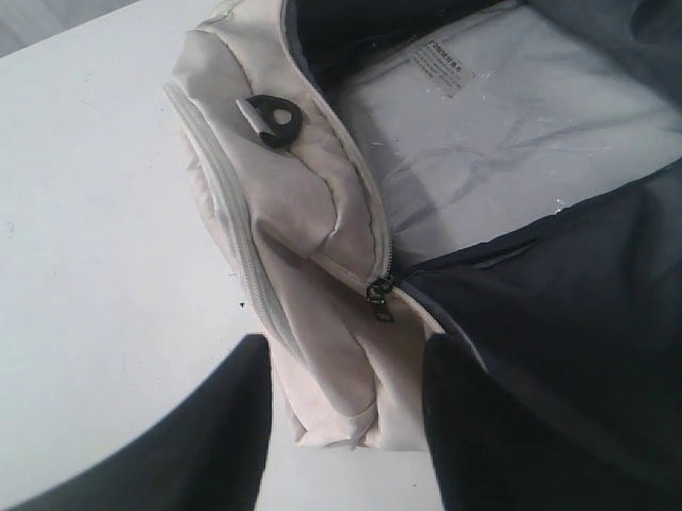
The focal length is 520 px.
Query: Camera-to-zipper slider at (379, 287) range? Tell me briefly.
Result: Around 27.7 centimetres.
Query: Is the zipper slider at (379, 287) rightward of where the gripper currently is? Answer yes or no.
Result: Yes
